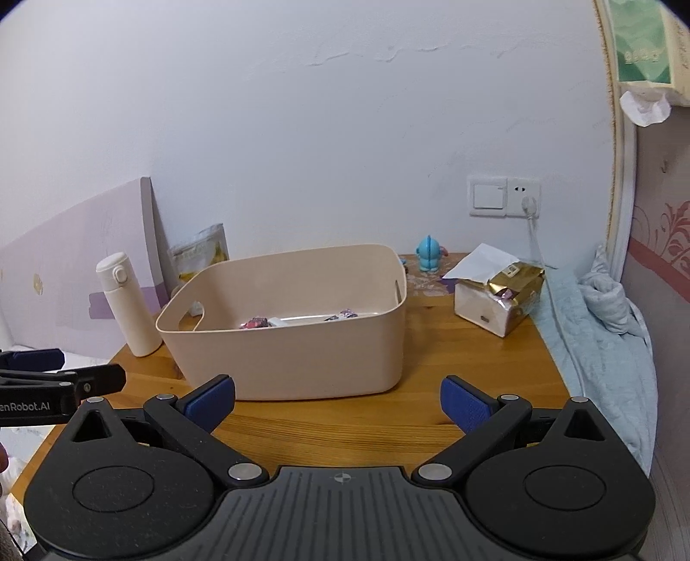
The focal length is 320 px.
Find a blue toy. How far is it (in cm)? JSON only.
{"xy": [430, 252], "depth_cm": 60.8}
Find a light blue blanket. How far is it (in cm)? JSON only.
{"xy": [609, 369], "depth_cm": 37.2}
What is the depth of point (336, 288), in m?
0.499
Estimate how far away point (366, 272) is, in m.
0.483
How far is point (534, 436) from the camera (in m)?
0.080
